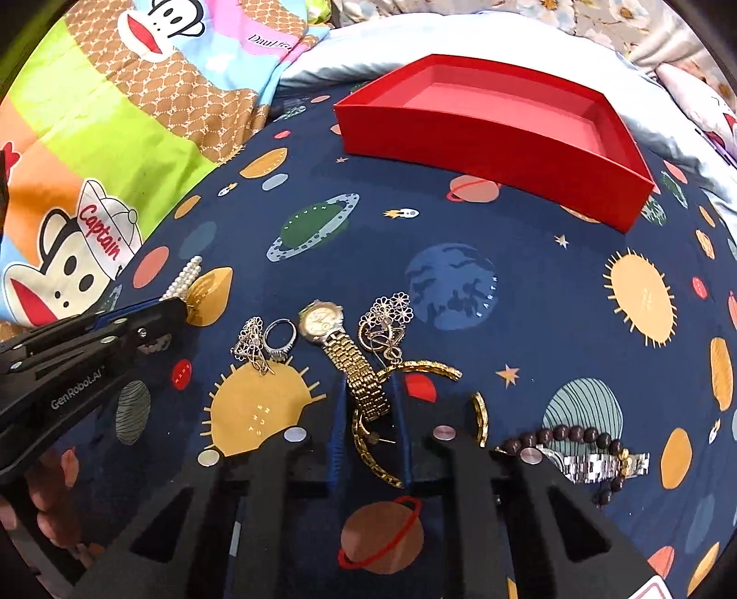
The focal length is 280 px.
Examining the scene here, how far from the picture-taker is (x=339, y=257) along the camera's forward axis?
167 millimetres

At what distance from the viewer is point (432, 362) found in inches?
4.96

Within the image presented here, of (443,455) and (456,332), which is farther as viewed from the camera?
(456,332)

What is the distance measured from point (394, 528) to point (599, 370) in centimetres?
12.2

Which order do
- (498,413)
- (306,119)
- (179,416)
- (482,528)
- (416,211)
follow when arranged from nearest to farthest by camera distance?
(482,528)
(498,413)
(179,416)
(416,211)
(306,119)

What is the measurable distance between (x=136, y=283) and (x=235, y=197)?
5.00 inches

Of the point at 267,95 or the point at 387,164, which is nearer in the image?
the point at 387,164

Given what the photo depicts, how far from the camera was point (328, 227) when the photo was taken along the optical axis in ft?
0.594

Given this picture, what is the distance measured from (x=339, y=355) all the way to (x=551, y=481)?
10.4 centimetres

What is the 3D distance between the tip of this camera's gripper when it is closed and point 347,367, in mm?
16

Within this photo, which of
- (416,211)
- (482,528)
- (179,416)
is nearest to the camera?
(482,528)

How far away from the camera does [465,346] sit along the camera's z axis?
12.9 centimetres

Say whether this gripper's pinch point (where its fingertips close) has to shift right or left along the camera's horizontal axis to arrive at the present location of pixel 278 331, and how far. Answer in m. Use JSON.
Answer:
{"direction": "left", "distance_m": 0.051}

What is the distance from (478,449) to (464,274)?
9.9 centimetres

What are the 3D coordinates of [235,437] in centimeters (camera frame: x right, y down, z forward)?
(-6.9, 6.5, 12.4)

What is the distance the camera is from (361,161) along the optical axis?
21.4cm

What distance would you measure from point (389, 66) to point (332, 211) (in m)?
0.316

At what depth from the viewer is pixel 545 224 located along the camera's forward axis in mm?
153

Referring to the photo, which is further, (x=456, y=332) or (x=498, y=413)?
(x=456, y=332)

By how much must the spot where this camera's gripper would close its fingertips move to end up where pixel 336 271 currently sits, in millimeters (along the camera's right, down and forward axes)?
(-20, -59, 33)

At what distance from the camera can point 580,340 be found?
0.383 feet

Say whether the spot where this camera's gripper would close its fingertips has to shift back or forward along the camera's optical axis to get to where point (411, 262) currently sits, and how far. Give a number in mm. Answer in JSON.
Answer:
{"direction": "forward", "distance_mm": 27}

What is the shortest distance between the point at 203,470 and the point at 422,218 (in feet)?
0.558

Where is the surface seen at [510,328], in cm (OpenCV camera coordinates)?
(6.9, 0.9, 12.9)

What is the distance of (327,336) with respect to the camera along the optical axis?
139 millimetres

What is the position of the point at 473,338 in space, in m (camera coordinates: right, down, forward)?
(0.050, 0.014, 0.130)

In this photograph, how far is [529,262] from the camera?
5.62 inches
